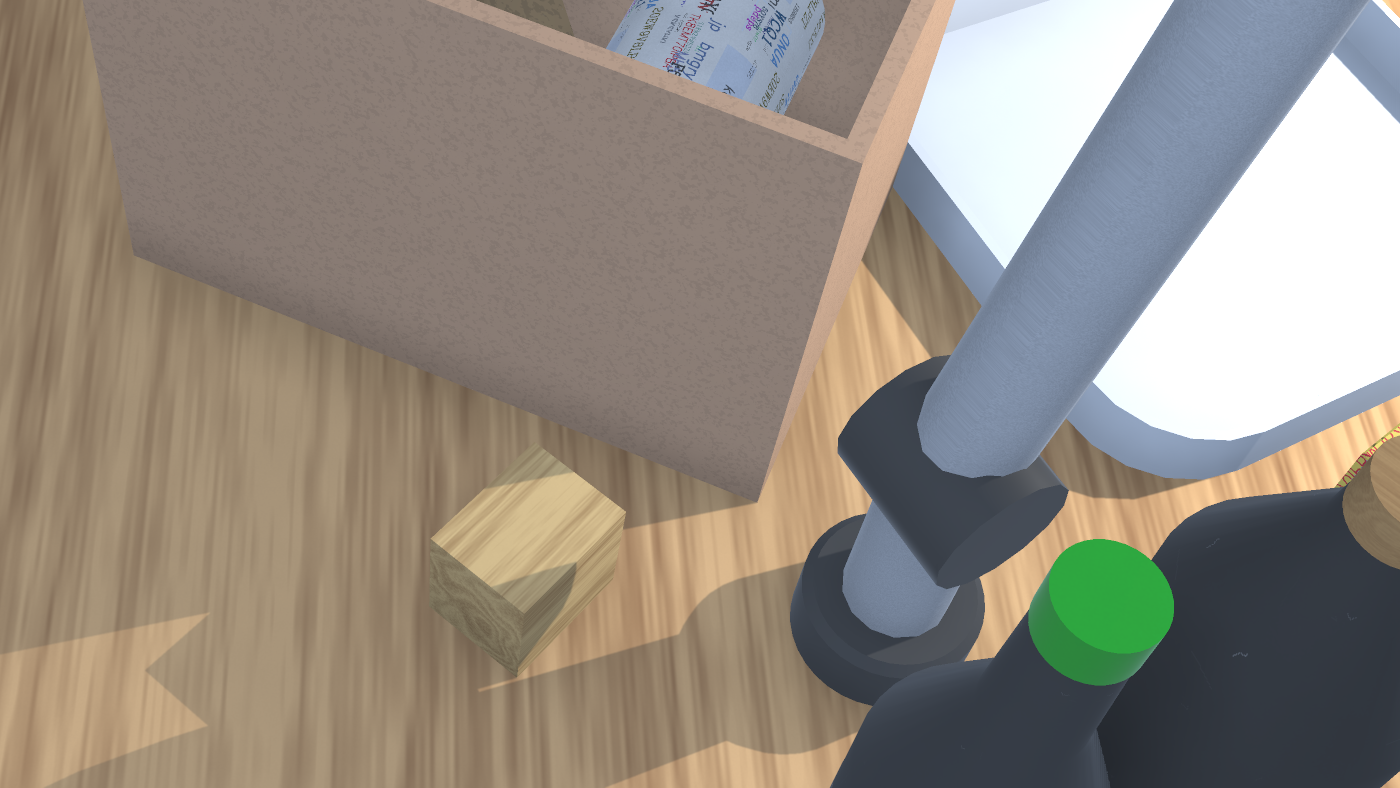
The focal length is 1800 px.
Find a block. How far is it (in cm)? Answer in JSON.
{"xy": [524, 558], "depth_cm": 68.2}
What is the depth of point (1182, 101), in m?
0.50
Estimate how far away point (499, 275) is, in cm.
71.6
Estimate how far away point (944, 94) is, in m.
0.93
